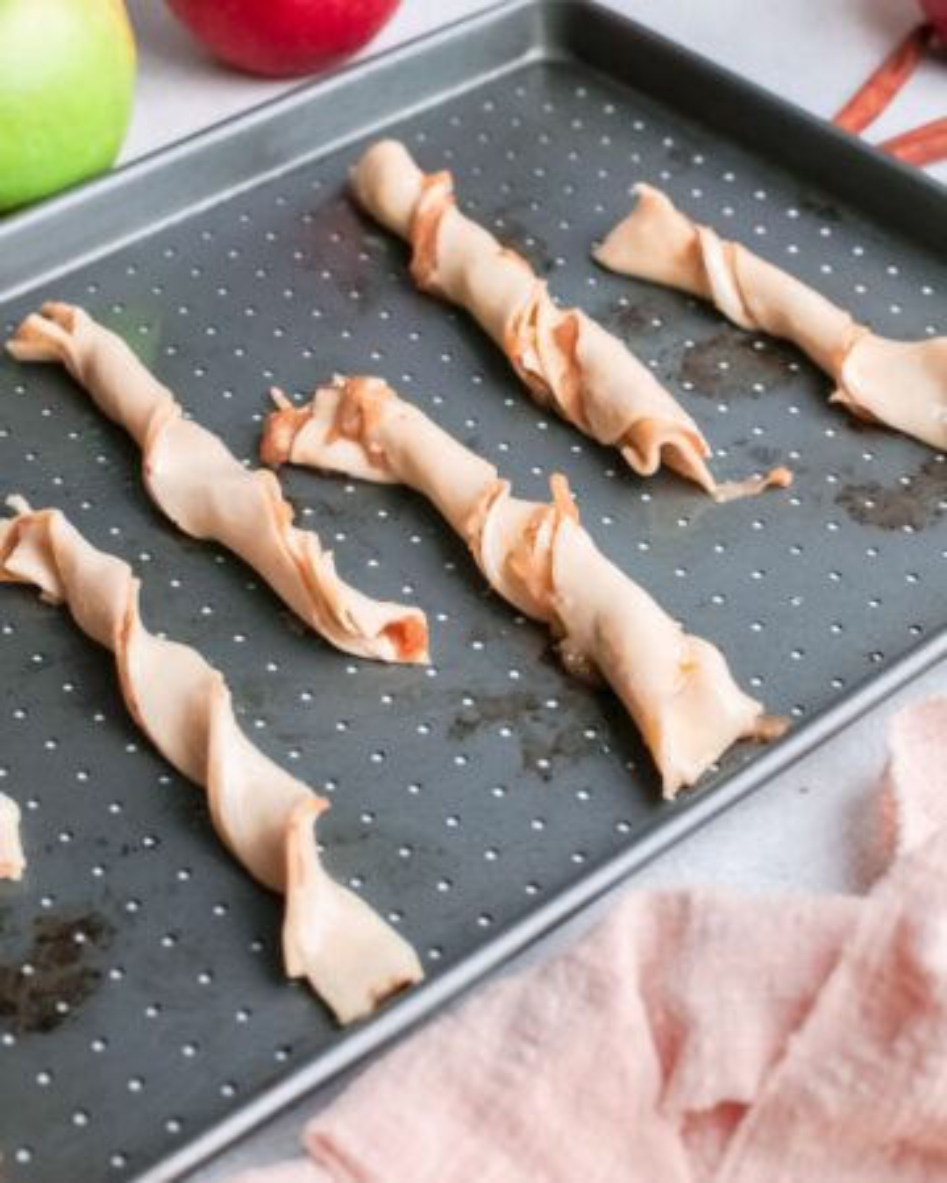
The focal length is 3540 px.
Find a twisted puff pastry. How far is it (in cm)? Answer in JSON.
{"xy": [535, 569], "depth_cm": 85.5}
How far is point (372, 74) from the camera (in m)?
1.02
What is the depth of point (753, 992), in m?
0.73
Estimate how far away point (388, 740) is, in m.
0.83
